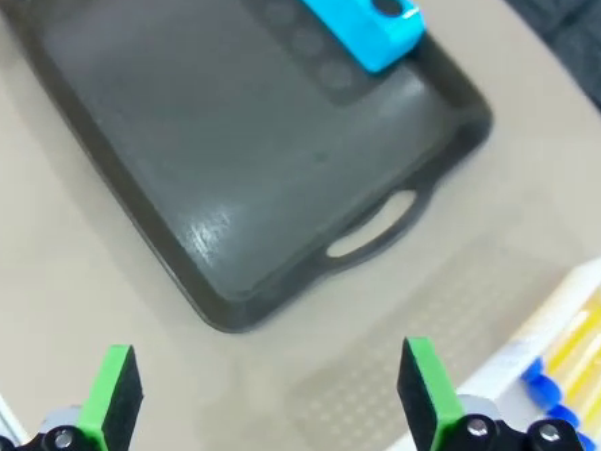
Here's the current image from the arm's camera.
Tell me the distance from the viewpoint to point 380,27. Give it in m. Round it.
0.35 metres
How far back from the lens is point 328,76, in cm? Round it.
40 centimetres
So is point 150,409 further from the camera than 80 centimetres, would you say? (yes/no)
No
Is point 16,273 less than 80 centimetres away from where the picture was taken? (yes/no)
Yes
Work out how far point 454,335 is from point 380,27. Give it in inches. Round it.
10 inches
